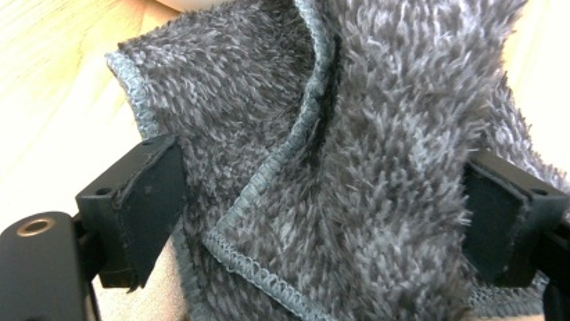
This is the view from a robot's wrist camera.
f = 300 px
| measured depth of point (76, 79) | 123 millimeters |
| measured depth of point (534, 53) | 132 millimeters |
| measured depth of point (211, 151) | 100 millimeters |
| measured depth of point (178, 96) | 104 millimeters |
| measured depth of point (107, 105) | 118 millimeters |
